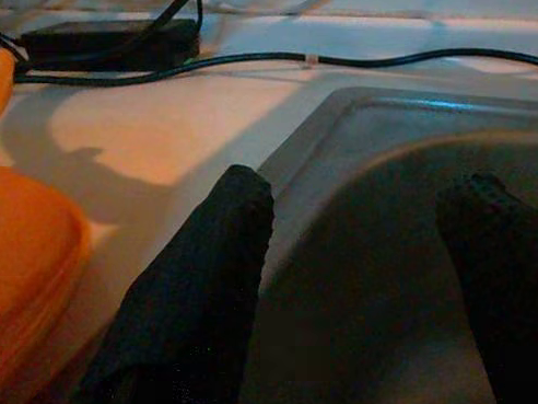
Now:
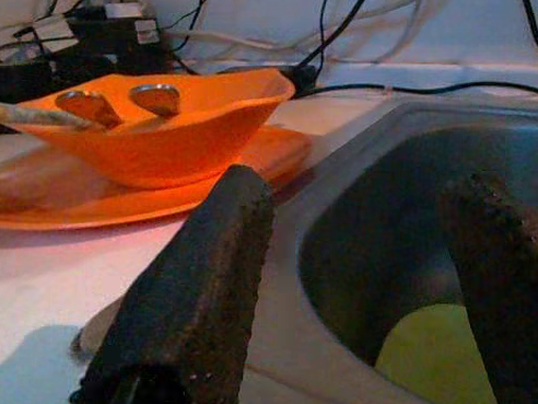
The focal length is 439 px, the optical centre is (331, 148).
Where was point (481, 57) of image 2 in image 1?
[462, 8]
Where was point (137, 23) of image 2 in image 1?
out of view
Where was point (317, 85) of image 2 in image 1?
[200, 55]
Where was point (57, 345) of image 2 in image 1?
out of view
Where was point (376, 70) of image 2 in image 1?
[295, 28]
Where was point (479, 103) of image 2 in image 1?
[464, 89]
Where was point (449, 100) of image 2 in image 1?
[414, 82]
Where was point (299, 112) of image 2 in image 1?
[154, 110]
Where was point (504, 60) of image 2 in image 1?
[499, 14]
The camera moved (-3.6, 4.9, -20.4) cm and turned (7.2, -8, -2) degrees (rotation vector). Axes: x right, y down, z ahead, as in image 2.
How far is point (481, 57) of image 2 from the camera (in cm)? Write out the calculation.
Match in image 1: (462, 8)
Lens distortion: small
With the camera's turn undone = (462, 8) rotated by (-7.2, 8, 2) degrees = (531, 67)
Disparity in x = 531 - 481 = 50 px
Pixels from centre = 531 - 331 = 200 px
Depth = (focal length · move right - pixels from centre · move ahead) / disparity = (439 · (-3.6) - 200 · (-20.4)) / 50 = (-1580.4 - (-4080)) / 50 = 2499.6 / 50 = 50.0 cm
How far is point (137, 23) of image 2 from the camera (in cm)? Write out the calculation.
Match in image 1: out of view, so can't triangulate
Depth ≈ 64.5 cm
